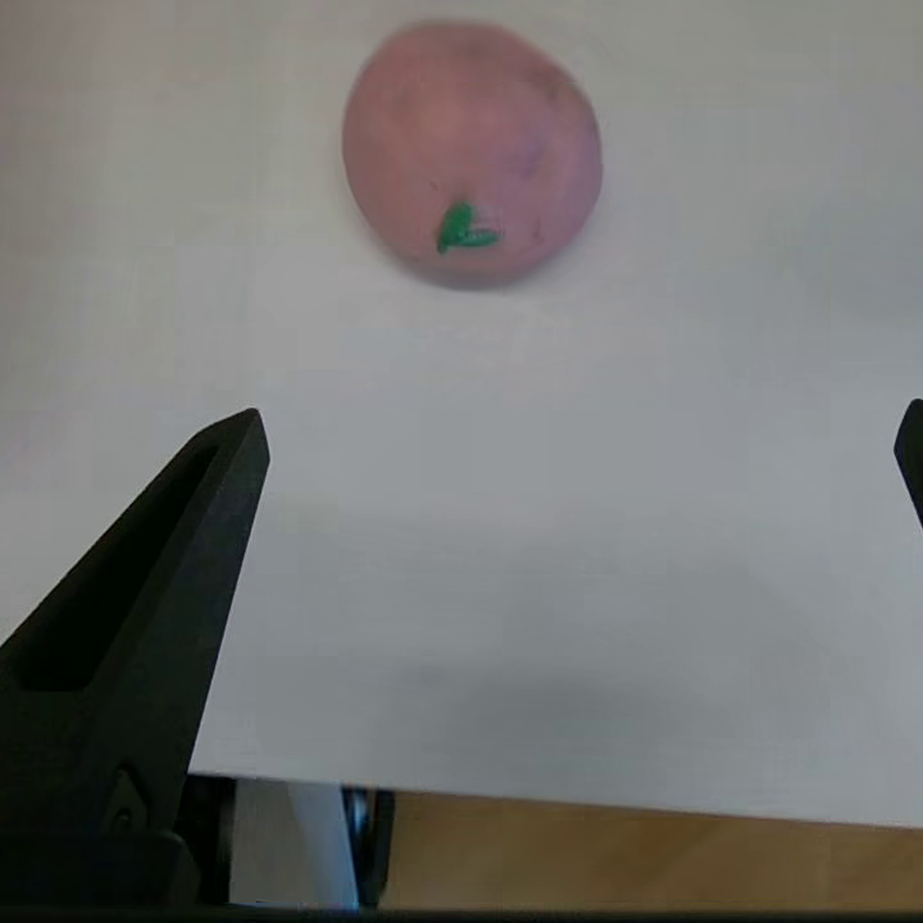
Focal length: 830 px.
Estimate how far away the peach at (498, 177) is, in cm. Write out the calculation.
Actual size ≈ 7.9 cm
Edges: (361, 70), (575, 238)
Size in the image = √((575 − 361)² + (238 − 70)²) = 272 px
Distance from the camera = focal length × actual size / size in the image = 830 × 7.9 / 272 = 24.1 cm
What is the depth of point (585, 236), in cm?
27.8
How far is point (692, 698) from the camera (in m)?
0.29
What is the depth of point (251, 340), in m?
0.27
